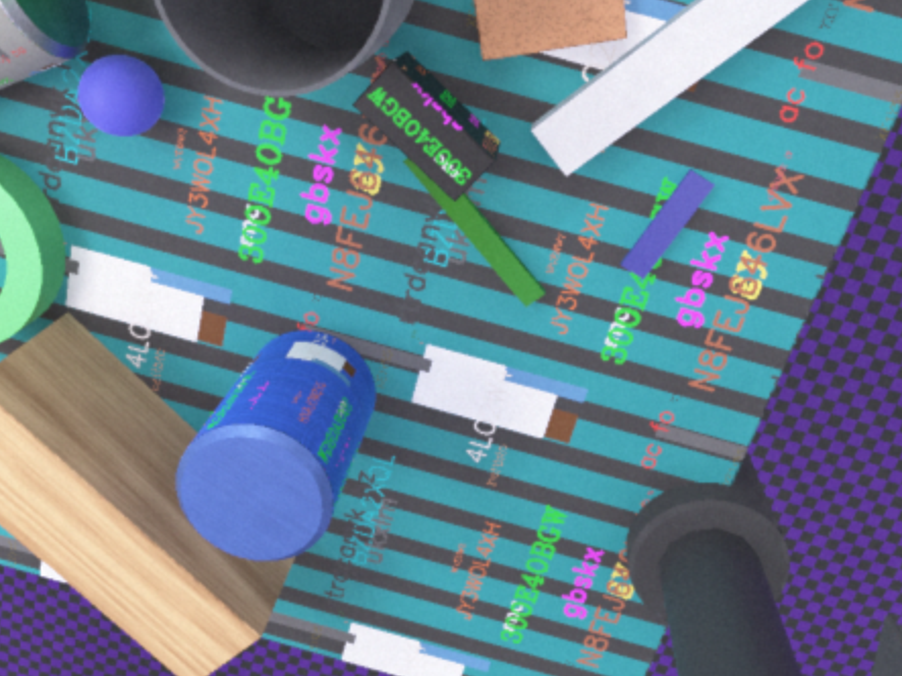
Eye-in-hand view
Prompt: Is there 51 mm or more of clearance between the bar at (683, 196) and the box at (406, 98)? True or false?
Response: true

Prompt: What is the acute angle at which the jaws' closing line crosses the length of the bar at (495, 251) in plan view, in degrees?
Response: 52°

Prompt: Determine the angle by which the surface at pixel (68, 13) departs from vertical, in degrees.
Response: 0°

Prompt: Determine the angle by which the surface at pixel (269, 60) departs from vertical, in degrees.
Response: 3°

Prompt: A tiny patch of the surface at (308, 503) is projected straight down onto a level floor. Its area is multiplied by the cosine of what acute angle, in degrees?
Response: 0°

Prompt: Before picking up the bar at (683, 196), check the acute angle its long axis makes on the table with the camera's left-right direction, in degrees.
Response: 59°

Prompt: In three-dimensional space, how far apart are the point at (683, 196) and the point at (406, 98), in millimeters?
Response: 149 mm

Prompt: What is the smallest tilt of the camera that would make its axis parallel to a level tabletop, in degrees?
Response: 65°

